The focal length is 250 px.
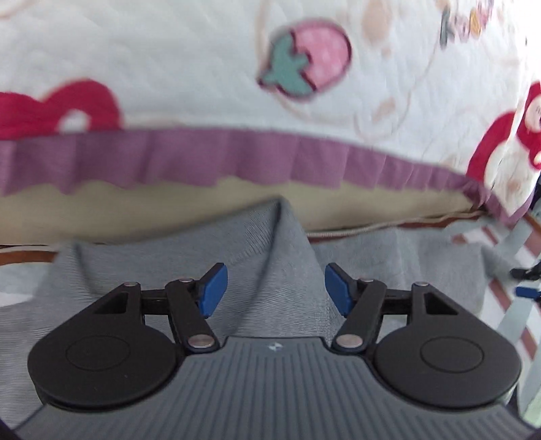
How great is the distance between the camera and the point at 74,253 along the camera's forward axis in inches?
6.55

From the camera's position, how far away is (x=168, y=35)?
4.46 inches

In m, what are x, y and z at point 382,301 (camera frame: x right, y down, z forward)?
(0.041, 0.031, 0.083)

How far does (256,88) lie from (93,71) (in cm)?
11.4

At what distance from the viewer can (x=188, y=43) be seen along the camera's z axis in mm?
122

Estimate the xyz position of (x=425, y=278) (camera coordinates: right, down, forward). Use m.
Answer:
(0.199, 0.079, 0.277)

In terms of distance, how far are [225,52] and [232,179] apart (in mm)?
105

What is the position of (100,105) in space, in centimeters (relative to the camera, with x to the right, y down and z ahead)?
(-11.3, -7.3, 12.4)

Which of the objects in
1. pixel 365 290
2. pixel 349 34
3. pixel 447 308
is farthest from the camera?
pixel 349 34

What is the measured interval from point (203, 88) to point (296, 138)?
0.282 feet

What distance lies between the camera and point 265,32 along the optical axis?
132 mm

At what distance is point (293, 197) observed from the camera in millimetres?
246

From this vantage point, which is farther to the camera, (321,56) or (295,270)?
(295,270)

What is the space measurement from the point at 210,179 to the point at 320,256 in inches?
5.40

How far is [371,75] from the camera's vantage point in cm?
17.7

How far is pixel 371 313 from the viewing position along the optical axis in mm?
73

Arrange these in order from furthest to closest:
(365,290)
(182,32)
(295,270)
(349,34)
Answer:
1. (295,270)
2. (349,34)
3. (182,32)
4. (365,290)

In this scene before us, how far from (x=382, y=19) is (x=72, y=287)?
331 mm

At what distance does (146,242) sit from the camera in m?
0.202

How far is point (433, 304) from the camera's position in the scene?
0.079 m

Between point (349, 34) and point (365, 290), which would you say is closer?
point (365, 290)

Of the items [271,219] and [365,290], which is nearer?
[365,290]

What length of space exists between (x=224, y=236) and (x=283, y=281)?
0.068 metres
